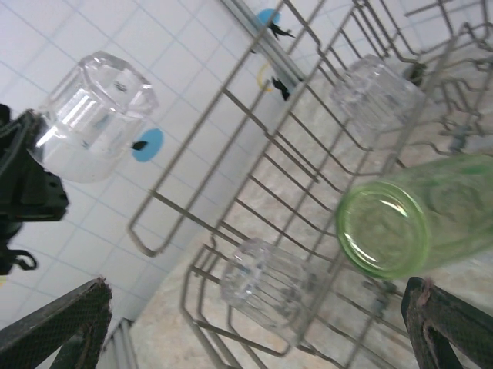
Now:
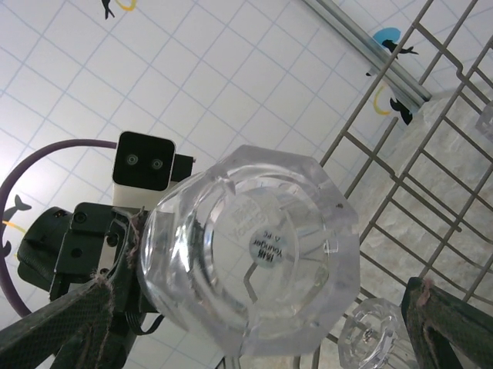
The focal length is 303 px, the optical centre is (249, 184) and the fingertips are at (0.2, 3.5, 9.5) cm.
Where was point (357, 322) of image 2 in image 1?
[236, 263]
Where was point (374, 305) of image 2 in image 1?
[250, 244]
